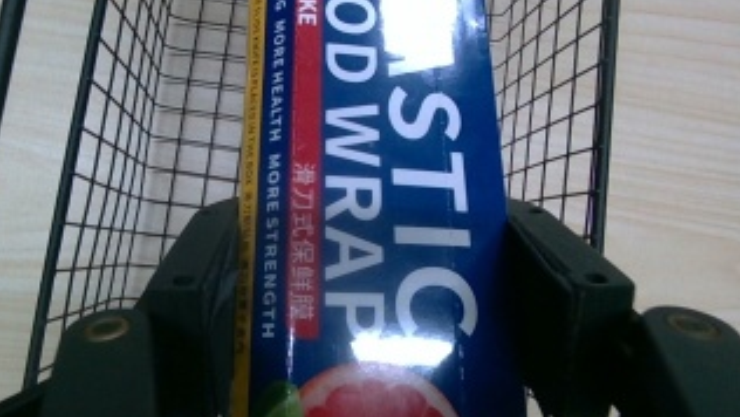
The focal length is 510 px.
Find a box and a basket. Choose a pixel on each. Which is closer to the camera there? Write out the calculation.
Box: pixel (378, 397), depth ≈ 7.7 cm
Basket: pixel (151, 162), depth ≈ 21.0 cm
Comparison: 7.7 < 21.0
Answer: box
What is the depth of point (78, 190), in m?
0.208
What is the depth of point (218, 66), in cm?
21.6
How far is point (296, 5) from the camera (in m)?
0.096
